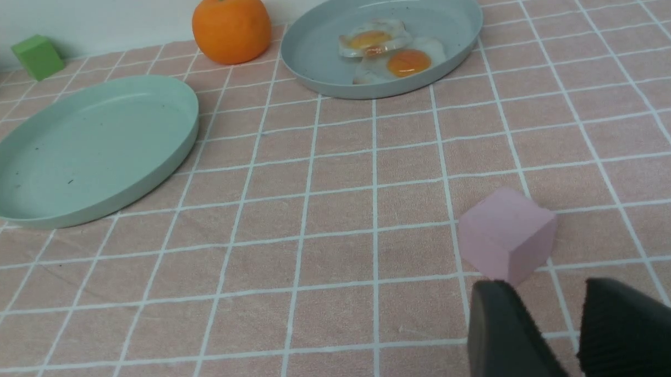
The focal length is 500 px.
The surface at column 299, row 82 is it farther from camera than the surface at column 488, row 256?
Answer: Yes.
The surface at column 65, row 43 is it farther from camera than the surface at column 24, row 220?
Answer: Yes.
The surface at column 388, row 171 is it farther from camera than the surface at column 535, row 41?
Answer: No.
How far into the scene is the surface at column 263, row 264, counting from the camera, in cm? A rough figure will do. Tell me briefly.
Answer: The camera is 31 cm from the surface at column 263, row 264.
